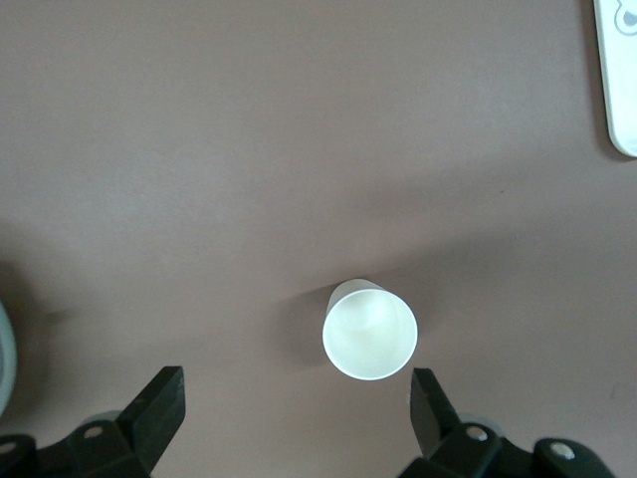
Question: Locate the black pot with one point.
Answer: I can't see the black pot here.

